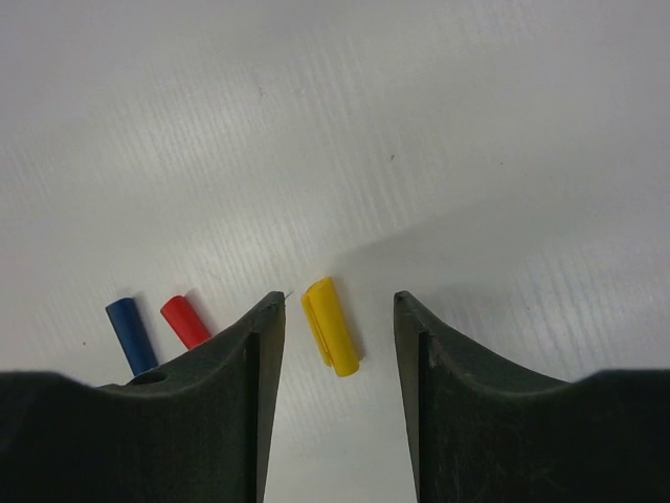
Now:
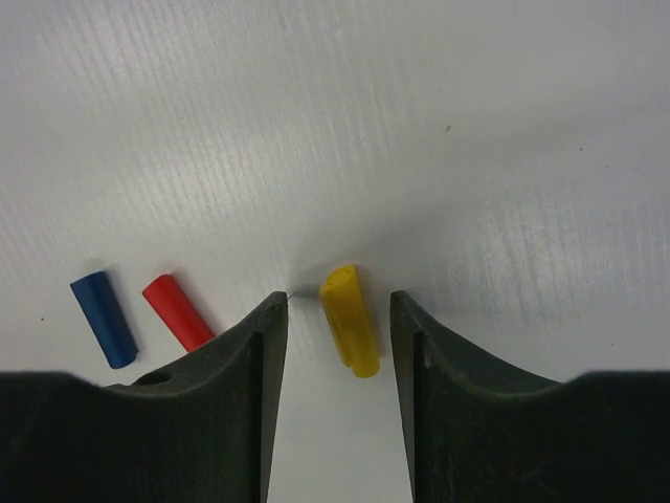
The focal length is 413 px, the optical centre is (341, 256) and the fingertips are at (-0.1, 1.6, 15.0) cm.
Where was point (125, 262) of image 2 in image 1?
[148, 288]
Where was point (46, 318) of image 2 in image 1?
[87, 342]
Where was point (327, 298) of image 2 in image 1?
[307, 304]
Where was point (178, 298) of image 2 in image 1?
[189, 314]
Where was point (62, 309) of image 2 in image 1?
[100, 333]
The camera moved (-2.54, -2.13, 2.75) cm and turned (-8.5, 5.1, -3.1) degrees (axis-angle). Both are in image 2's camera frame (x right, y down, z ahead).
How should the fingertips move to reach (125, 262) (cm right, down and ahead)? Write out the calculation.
Match in image 1: (148, 288)
Lens distortion: small
With the camera's turn undone = (148, 288) rotated by (8.5, -5.1, 3.1) degrees = (101, 215)
Shift in y = 215 − 262 = -47 px
Pixels from centre = 215 − 256 = -41 px
Depth = (focal length × move down − pixels from centre × move ahead) / shift = (413 × (-2.13) − (-41) × 2.75) / (-47) = (-879.69 − (-112.75)) / (-47) = -766.94 / (-47) = 16.3 cm
Right of the camera ≈ -8.7 cm
Down from the camera ≈ 0.2 cm
Offset = (right, down, depth) − fingertips = (-8.7, 0.2, 16.3) − (-0.1, 1.6, 15.0) = (-8.6, -1.4, 1.3) cm
Between the fingers? no
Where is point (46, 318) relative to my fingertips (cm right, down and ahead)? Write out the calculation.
Match in image 1: (87, 342)
Lens distortion: small
With the camera's turn undone = (87, 342) rotated by (8.5, -5.1, 3.1) degrees = (36, 267)
Shift in y = 267 − 318 = -51 px
Pixels from centre = 267 − 256 = 11 px
Depth = (focal length × move down − pixels from centre × move ahead) / shift = (413 × (-2.13) − 11 × 2.75) / (-51) = (-879.69 − 30.25) / (-51) = -909.94 / (-51) = 17.8 cm
Right of the camera ≈ -13.0 cm
Down from the camera ≈ 2.7 cm
Offset = (right, down, depth) − fingertips = (-13.0, 2.7, 17.8) − (-0.1, 1.6, 15.0) = (-12.9, 1.1, 2.8) cm
Between the fingers? no
